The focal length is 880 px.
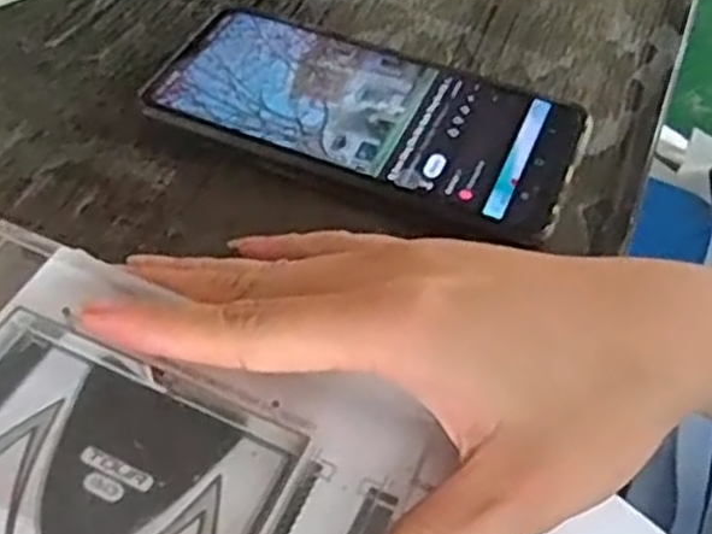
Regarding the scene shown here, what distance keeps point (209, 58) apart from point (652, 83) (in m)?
0.186

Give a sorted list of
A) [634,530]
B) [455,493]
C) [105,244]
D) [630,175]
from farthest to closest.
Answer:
[630,175] > [105,244] > [634,530] > [455,493]

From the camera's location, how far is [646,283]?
24.7cm

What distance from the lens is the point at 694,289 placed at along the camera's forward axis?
248 millimetres

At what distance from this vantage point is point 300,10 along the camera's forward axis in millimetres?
394

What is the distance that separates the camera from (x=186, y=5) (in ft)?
1.289

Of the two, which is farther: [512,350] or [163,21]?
[163,21]

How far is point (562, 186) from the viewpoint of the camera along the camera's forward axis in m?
0.313

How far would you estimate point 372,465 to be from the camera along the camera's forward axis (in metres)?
0.244

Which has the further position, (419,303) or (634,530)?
(634,530)

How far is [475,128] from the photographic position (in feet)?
1.078

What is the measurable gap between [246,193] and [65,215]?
0.065 m

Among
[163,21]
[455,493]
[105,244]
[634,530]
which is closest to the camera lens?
[455,493]

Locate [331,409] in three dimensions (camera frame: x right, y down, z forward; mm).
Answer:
(-7, 40, 253)

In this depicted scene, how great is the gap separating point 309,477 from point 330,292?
0.052m

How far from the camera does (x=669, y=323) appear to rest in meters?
0.240

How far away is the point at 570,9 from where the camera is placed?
0.399 m

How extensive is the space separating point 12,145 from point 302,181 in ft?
0.376

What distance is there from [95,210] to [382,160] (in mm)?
105

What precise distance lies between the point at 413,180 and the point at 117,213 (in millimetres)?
107

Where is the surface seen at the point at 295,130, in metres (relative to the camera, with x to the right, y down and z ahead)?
(-0.023, -0.051, 0.324)

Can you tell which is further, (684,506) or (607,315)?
(684,506)

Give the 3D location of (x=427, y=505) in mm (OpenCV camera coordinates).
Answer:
(17, 58, 221)
